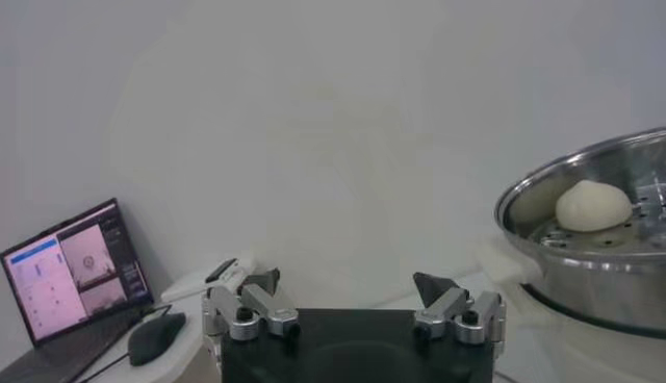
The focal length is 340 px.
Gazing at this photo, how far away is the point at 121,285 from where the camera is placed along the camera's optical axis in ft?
2.509

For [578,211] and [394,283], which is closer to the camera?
[578,211]

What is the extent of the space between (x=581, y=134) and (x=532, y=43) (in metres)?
0.186

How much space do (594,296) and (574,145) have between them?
43.5 cm

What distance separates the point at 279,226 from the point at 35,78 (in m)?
0.618

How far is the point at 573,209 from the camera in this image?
16.53 inches

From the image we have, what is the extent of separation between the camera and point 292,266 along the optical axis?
0.748 metres

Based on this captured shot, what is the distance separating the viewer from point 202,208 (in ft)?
2.451

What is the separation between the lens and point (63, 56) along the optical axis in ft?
2.345

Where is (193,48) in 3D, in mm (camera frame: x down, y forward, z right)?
(-285, 672, -280)

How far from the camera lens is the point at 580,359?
1.121ft

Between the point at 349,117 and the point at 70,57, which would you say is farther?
the point at 70,57

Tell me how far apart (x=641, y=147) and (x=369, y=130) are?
40.0 cm

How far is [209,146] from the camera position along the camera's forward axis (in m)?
0.713

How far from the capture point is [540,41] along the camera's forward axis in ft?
1.902

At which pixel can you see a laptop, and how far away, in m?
(72, 273), 0.787 m

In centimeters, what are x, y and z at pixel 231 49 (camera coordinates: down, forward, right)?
(-27.8, 66.2, -20.0)

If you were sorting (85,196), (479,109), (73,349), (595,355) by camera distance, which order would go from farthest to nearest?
(85,196)
(73,349)
(479,109)
(595,355)
